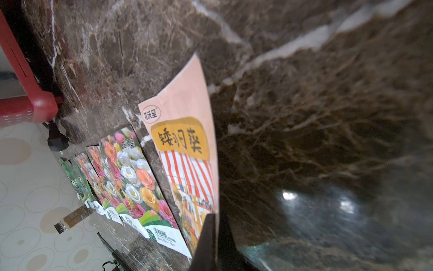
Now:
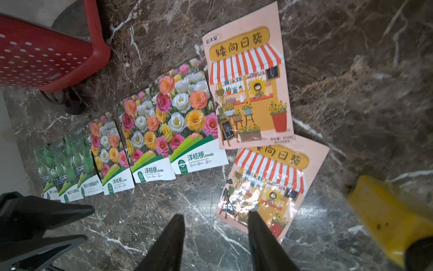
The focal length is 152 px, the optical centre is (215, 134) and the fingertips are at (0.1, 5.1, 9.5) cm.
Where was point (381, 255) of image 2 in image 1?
out of view
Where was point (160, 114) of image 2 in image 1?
[115, 180]
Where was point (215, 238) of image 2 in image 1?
out of view
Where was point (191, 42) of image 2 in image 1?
[117, 102]
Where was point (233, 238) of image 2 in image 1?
out of view
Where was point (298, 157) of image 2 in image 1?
out of view
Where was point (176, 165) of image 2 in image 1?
[146, 230]
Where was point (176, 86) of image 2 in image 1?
[119, 158]
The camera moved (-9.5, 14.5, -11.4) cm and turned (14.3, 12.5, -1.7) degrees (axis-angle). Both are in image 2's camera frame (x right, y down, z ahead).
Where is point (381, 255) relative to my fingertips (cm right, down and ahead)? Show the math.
Same point in image 1: out of view, so can't triangulate
Estimated depth ≈ 19.5 cm
Right of the camera ≈ 21.3 cm
Down from the camera ≈ 14.6 cm
From the fingertips = (right, down, depth) - fingertips = (21.3, 14.6, 19.5) - (0.1, 5.1, 9.5) = (21.2, 9.5, 10.0) cm
Between the fingers? no
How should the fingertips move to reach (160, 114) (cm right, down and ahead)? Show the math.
Same point in image 1: (115, 180)
Lens distortion: small
Corrected for the turn = (115, 180) rotated by (-14.3, -12.5, 1.7) degrees = (36, 237)
Shift in x = 36 - 160 = -124 px
Pixels from centre = 36 - 215 = -179 px
Depth = (focal length · move right - pixels from centre · move ahead) / shift = (152 · (-9.5) - (-179) · (-11.4)) / (-124) = (-1444 - 2040.6) / (-124) = -3484.6 / (-124) = 28.1 cm
Right of the camera ≈ -10.2 cm
Down from the camera ≈ -3.5 cm
From the fingertips = (right, down, depth) - fingertips = (-10.2, -3.5, 28.1) - (0.1, 5.1, 9.5) = (-10.3, -8.6, 18.6) cm
Between the fingers? no
